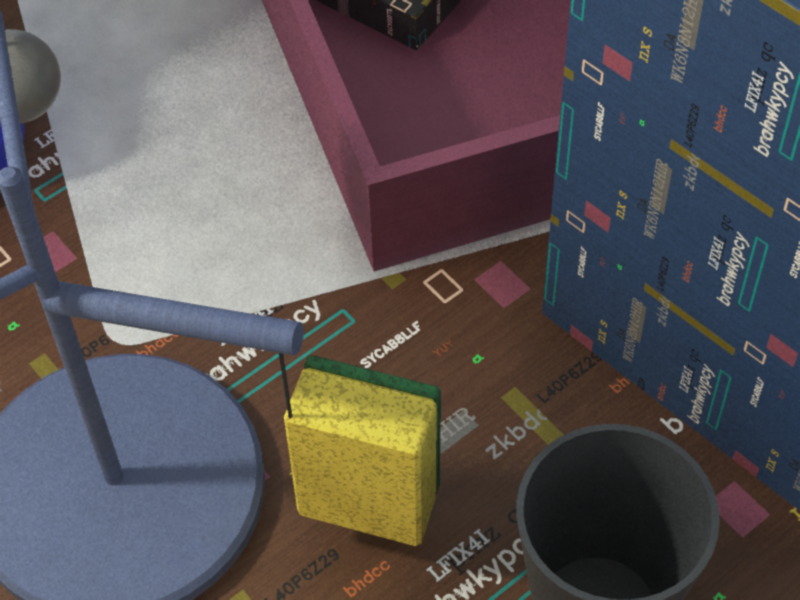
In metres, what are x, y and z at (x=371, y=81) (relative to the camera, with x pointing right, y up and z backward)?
(-0.016, 0.124, -0.954)

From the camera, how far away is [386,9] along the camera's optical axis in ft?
3.126

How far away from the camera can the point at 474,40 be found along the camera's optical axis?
3.180 feet

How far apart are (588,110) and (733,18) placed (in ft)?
0.383

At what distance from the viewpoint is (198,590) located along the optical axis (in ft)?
2.551

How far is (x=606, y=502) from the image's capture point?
75.2 cm

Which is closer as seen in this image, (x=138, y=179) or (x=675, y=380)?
(x=675, y=380)

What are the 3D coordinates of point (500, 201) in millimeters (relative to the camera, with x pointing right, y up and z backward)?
(52, 51, -872)

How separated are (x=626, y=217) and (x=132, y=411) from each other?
0.261 metres

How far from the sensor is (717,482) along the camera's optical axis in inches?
31.96

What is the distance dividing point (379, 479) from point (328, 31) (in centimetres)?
34.7

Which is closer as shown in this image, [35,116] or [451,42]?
[35,116]

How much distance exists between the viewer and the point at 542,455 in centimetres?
70.4

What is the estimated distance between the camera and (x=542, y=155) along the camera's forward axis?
33.51 inches

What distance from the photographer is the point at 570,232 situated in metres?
0.793

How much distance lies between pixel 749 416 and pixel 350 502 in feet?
0.626

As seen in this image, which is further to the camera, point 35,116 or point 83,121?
point 83,121
